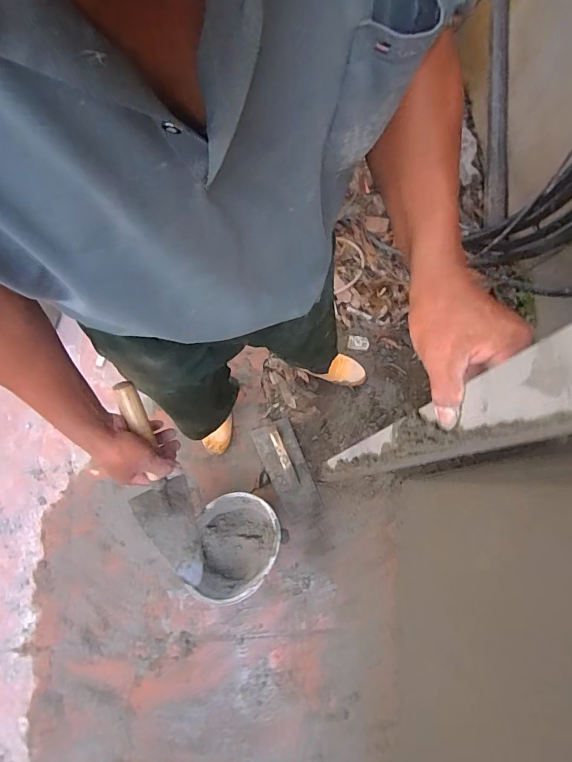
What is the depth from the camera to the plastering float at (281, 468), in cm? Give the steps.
Edge pixels: (268, 423), (306, 517)
Actual size parallel to the image plane ≈ 30.3 cm
Apparent size = √((306 - 268)² + (517 - 423)²) = 101 px
Focal length ≈ 420 px
Depth = focal length × actual size / apparent size = 420 × 30.3 / 101 = 126.0 cm
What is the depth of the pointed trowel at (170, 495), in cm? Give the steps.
Edge pixels: (121, 382), (188, 585)
Actual size parallel to the image plane ≈ 30.7 cm
Apparent size = √((188 - 121)² + (585 - 382)²) = 214 px
Depth = focal length × actual size / apparent size = 420 × 30.7 / 214 = 60.3 cm
